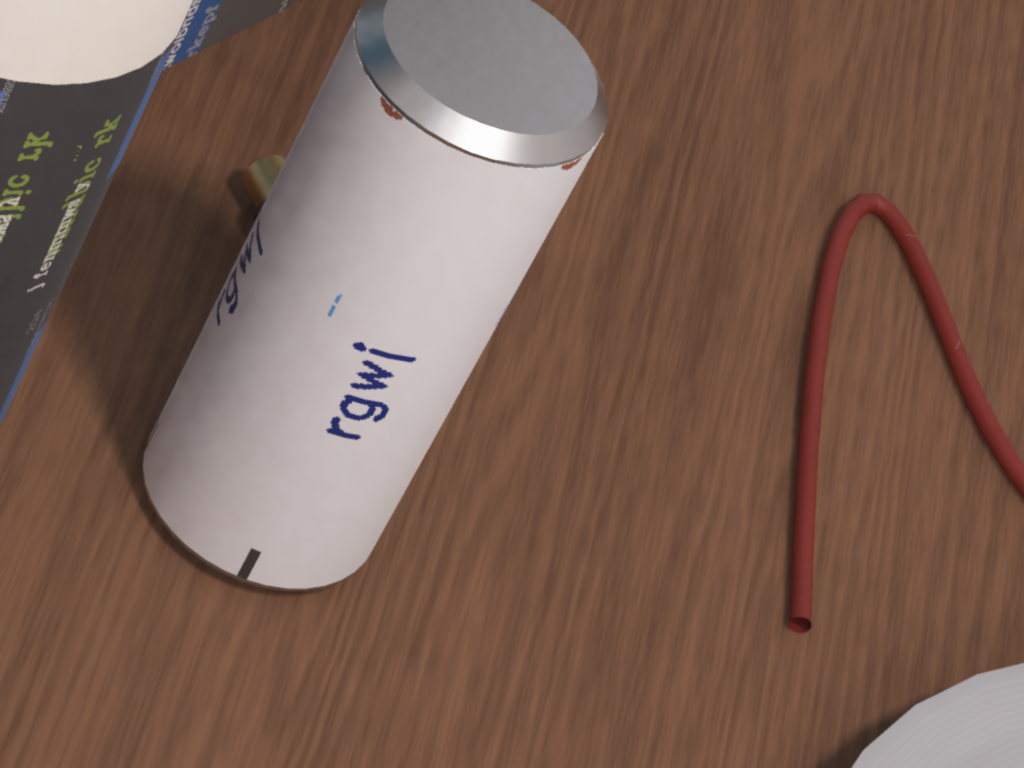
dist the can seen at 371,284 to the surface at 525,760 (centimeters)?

Best guess: 11.7 centimetres.

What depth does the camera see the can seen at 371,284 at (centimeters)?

Approximately 81.4 centimetres.

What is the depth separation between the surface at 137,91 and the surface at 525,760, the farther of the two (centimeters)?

Something like 12.8 centimetres.

